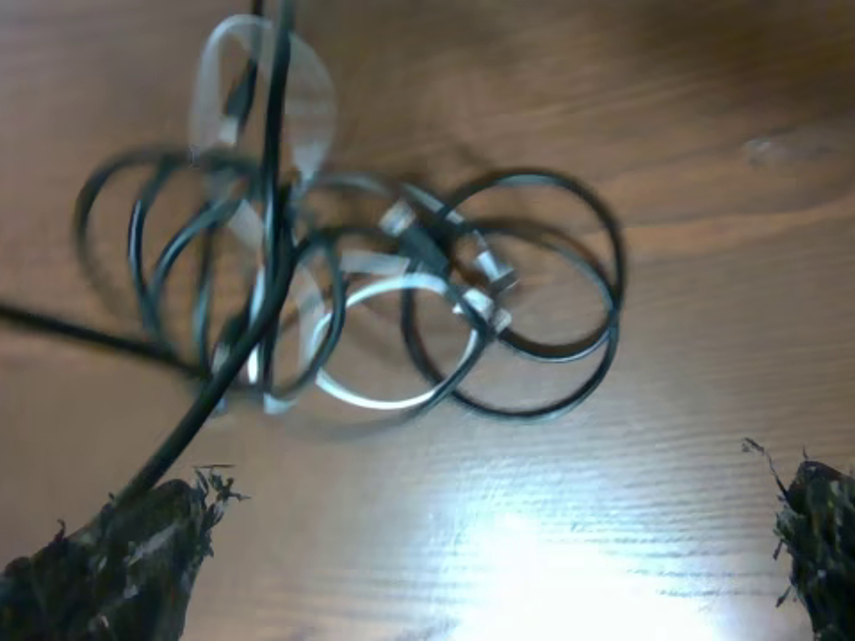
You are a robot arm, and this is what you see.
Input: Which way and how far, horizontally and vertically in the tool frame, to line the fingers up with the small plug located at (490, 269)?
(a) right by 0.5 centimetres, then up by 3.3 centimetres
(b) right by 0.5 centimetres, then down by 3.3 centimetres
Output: b
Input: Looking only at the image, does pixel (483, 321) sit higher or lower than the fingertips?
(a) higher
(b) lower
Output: a
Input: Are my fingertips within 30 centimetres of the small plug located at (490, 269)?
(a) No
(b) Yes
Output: b
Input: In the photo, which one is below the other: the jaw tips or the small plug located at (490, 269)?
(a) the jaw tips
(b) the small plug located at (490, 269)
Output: a
